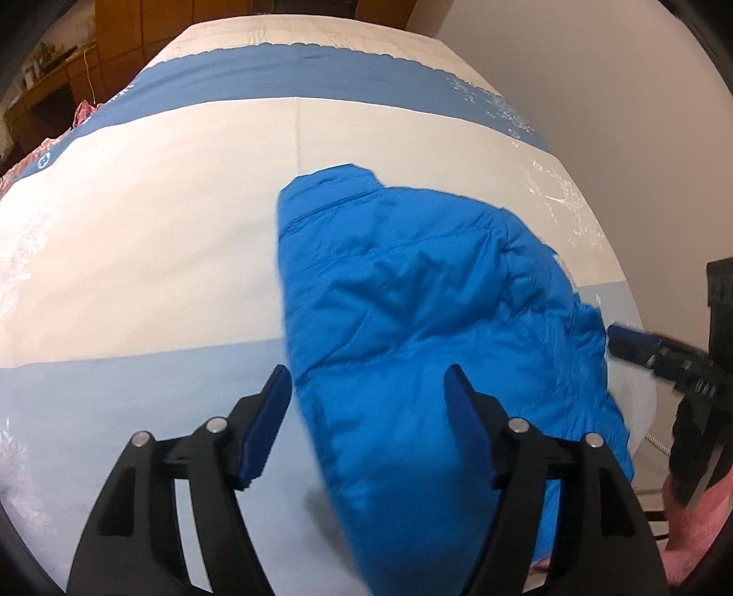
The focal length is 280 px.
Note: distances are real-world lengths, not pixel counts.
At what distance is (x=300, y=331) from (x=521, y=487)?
0.478 feet

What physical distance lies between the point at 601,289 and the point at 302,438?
0.502 meters

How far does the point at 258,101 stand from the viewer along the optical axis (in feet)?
0.993

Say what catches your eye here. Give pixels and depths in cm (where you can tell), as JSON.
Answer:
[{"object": "white wall", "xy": [619, 92]}, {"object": "bed cover", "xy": [138, 229], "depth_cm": 19.5}, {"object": "bright blue puffer jacket", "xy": [412, 330], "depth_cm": 17.8}]

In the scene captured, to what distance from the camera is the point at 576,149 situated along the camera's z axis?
22.86 inches

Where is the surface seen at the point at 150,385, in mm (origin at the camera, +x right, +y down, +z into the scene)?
(-163, 63, 156)

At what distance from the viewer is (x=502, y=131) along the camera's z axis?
0.477 meters

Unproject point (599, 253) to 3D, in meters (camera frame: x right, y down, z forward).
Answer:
(0.457, -0.095, 0.410)

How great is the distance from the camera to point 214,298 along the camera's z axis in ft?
0.642

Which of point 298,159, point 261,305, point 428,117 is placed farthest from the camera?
point 428,117

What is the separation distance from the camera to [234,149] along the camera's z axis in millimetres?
258

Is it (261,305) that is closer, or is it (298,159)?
(261,305)

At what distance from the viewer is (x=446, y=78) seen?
0.539 m

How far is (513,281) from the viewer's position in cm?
17.5

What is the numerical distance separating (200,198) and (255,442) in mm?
246

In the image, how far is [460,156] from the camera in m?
0.364

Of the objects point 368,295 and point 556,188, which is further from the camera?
point 556,188

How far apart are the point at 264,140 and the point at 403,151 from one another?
0.176 m
